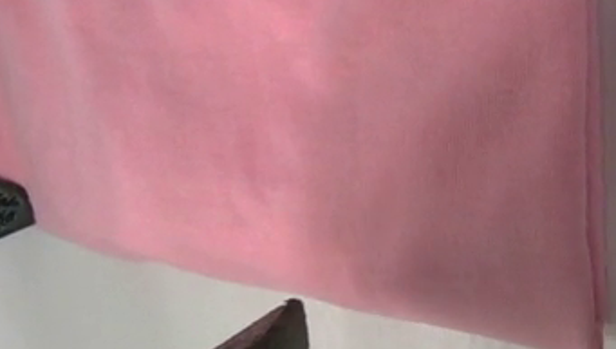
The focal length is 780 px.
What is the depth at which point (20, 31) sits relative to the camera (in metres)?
0.25

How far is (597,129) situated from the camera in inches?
5.31

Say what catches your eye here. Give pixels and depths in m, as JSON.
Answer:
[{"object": "pink shirt", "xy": [268, 46], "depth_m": 0.186}]

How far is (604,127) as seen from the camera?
134 millimetres

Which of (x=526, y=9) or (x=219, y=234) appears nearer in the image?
(x=526, y=9)

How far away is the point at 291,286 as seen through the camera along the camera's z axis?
202mm

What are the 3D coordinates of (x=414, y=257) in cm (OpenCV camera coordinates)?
(2.4, 1.8, 17.2)

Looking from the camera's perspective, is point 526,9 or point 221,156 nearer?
point 526,9

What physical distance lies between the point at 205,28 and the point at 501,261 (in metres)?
0.09

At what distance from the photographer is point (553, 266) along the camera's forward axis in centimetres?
14.8

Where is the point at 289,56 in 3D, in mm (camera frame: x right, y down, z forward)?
(-3, -26, 182)

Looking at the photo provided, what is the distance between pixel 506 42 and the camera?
0.468ft

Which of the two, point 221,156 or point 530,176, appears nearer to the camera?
point 530,176

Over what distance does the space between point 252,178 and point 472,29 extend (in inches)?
2.96

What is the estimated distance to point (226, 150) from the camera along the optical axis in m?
0.20

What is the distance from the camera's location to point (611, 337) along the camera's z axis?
0.14 m

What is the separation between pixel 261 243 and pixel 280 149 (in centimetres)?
2.7

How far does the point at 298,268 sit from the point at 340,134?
0.128 feet
